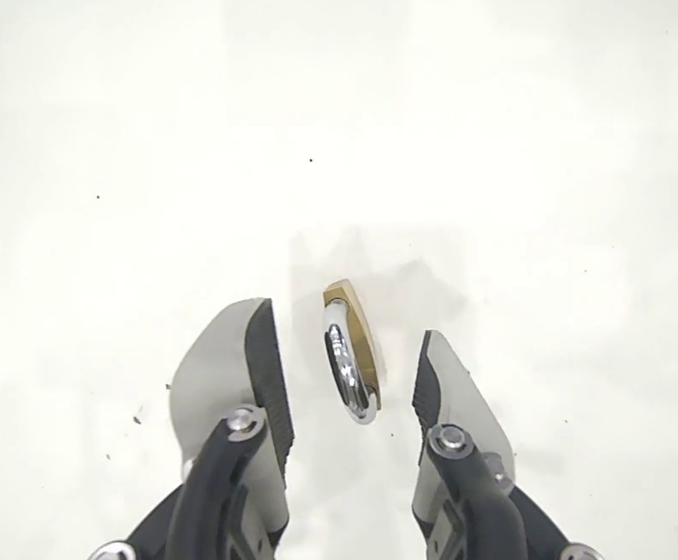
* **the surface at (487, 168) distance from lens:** 6.2in
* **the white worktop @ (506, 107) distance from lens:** 6.1in
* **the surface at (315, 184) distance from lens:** 6.4in
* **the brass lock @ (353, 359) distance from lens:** 4.2in
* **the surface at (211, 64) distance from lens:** 6.4in
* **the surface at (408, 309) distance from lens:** 6.5in
